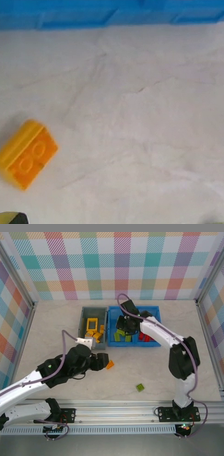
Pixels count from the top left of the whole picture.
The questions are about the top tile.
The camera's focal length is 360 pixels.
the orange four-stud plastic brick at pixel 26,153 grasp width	0.049 m
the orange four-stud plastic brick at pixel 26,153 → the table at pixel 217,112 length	0.232 m
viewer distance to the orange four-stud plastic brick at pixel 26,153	0.289 m
